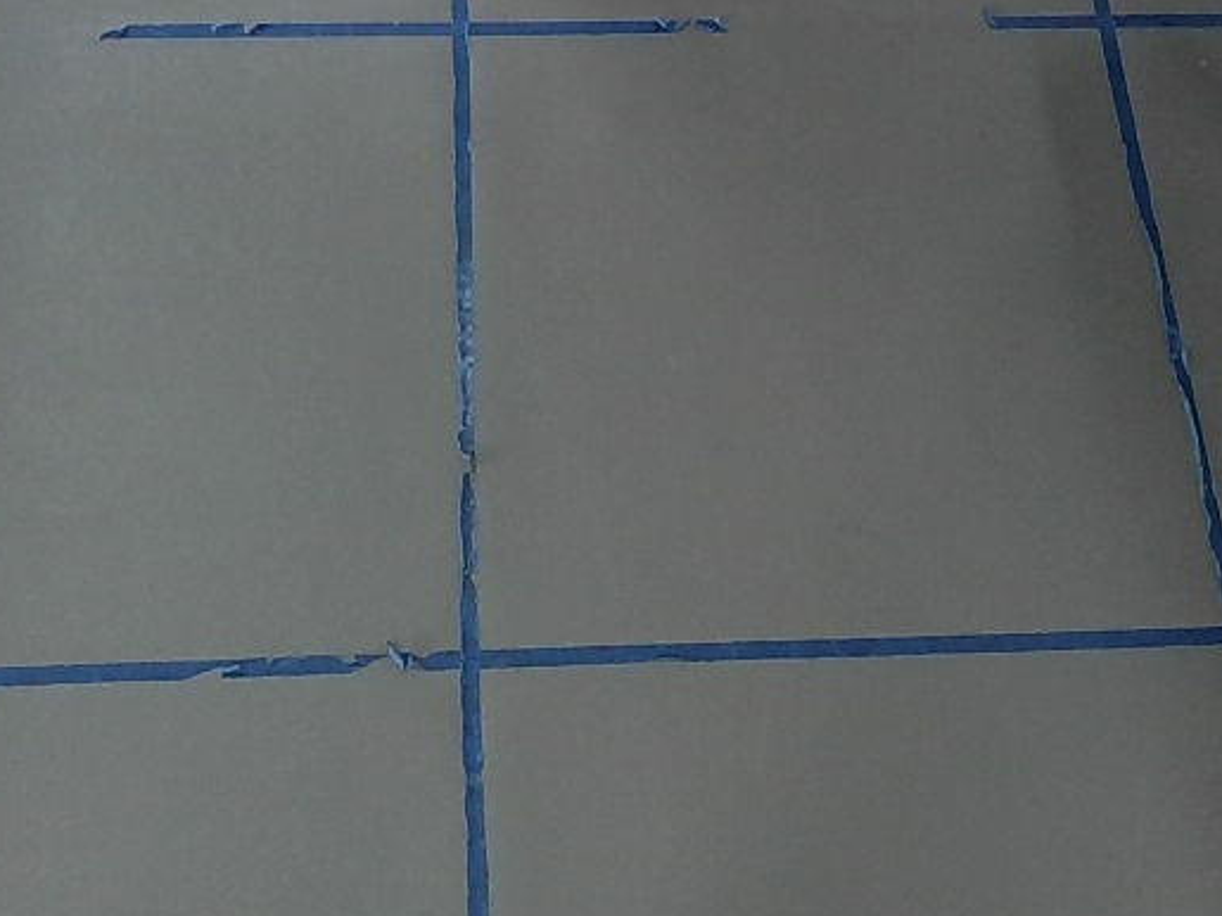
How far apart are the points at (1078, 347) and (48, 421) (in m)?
0.570
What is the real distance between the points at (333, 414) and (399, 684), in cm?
15.5
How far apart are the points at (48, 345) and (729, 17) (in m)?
0.451
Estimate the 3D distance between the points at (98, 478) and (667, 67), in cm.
41.3
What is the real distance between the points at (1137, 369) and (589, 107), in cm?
35.1
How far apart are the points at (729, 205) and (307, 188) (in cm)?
24.6
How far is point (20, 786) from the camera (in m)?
0.802
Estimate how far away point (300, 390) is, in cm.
88.9
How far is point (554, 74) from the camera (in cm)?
98.2
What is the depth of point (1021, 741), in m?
0.832
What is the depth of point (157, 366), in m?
0.893
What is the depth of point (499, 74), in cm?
98.1
